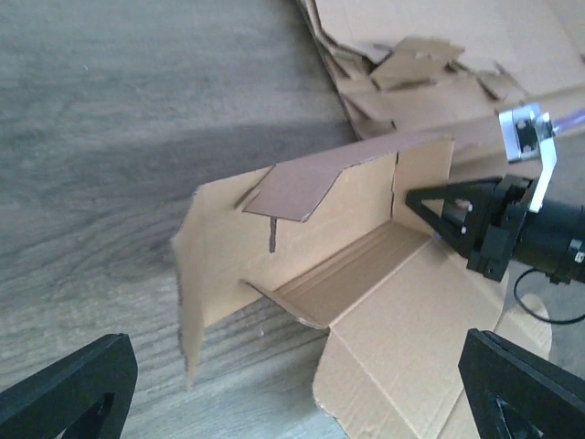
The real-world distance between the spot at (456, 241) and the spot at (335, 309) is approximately 14.0 centimeters.
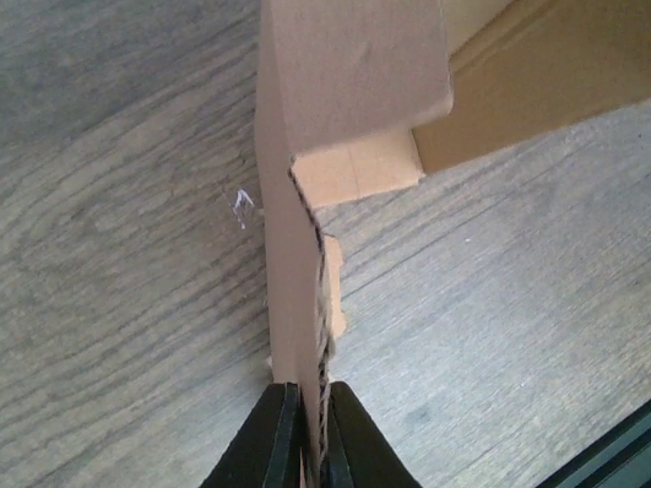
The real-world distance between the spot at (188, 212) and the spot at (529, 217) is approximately 21.9 centimeters.
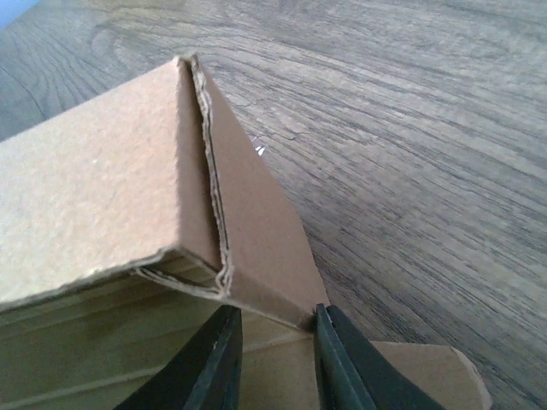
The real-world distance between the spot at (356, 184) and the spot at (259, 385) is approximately 9.2 centimeters.
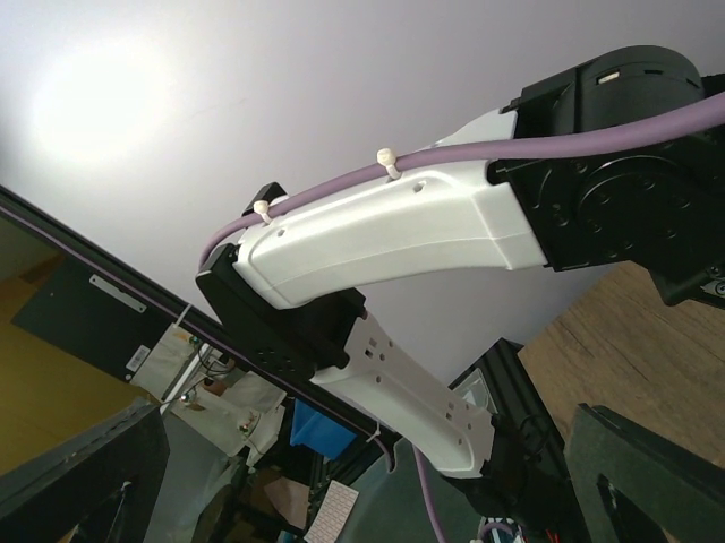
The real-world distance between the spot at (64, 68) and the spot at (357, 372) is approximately 58.9 centimeters.
